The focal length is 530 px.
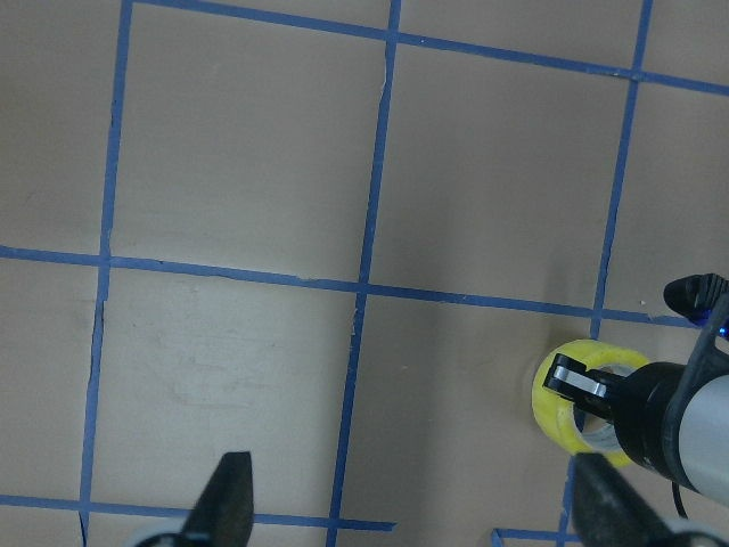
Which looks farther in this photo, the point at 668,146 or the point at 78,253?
the point at 668,146

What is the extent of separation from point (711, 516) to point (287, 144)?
0.594 meters

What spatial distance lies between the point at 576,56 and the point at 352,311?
32.8cm

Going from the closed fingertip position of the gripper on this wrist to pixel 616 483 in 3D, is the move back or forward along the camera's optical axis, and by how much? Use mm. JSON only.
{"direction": "back", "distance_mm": 36}

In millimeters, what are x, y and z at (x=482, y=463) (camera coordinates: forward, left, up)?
(537, -115, -194)

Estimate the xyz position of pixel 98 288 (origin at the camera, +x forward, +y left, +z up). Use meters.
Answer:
(0.487, 0.251, -0.015)

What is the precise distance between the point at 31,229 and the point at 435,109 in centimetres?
38.8

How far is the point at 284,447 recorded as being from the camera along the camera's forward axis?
1.696 ft

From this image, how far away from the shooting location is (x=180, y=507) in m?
0.513

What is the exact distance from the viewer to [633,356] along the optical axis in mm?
487

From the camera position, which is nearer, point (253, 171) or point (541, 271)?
point (253, 171)

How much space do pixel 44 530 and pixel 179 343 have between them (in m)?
0.224

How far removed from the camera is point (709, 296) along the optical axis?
338mm

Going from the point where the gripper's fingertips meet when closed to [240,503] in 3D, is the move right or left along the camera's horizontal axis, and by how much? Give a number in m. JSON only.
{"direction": "left", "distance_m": 0.044}

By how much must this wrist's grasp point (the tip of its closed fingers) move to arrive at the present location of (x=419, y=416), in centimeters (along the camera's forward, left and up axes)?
(36.6, -3.8, -8.5)

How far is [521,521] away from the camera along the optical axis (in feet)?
1.795

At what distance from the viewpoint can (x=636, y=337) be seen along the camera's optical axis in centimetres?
54.0

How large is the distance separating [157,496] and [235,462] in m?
0.442

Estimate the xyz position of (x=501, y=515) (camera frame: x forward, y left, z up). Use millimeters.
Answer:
(545, -137, -251)

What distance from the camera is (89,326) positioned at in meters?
0.489

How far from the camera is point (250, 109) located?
0.485 m

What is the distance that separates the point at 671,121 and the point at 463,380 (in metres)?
0.331

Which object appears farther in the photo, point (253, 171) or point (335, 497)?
point (335, 497)

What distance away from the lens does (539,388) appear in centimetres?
51.5

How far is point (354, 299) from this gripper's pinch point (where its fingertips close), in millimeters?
352
